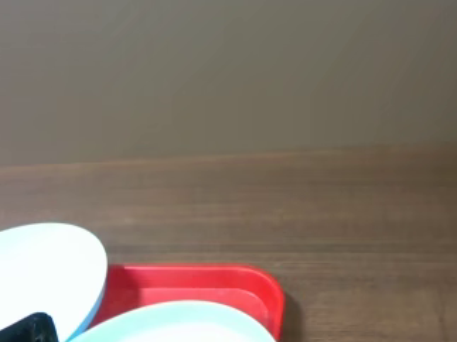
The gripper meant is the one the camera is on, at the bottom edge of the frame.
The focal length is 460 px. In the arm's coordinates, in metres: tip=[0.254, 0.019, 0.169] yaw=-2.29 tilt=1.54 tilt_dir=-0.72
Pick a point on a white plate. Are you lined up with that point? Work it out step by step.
White plate: pixel (30, 269)
Going straight down, the gripper lands: below the image
Error right in the image ≈ -0.247 m
Error up in the image ≈ 0.264 m
Image right, in the arm's axes = (cos(yaw), sin(yaw)) = (cos(-2.29), sin(-2.29)) = (-0.659, -0.752)
Image up, in the arm's axes = (-sin(yaw), cos(yaw)) = (0.752, -0.659)
Move = error right × image right + error up × image up = -0.247 × (-0.659, -0.752) + 0.264 × (0.752, -0.659) = (0.361, 0.012) m
New position = tip + move = (0.254, 0.019) + (0.361, 0.012) = (0.615, 0.031) m
Length of the move = √(0.361² + 0.012²) = 0.361 m
Lined up (within 0.02 m)? 0.361 ≥ 0.02, so no
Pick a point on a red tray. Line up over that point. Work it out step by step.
Red tray: pixel (241, 287)
Going straight down, the gripper lands: below the image
Error right in the image ≈ -0.051 m
Error up in the image ≈ 0.231 m
Image right, in the arm's axes = (cos(yaw), sin(yaw)) = (cos(-2.29), sin(-2.29)) = (-0.659, -0.752)
Image up, in the arm's axes = (-sin(yaw), cos(yaw)) = (0.752, -0.659)
Move = error right × image right + error up × image up = -0.051 × (-0.659, -0.752) + 0.231 × (0.752, -0.659) = (0.207, -0.114) m
New position = tip + move = (0.254, 0.019) + (0.207, -0.114) = (0.461, -0.095) m
Length of the move = √(0.207² + (-0.114)²) = 0.236 m
Lined up to begin with (within 0.02 m)? 0.236 ≥ 0.02, so no
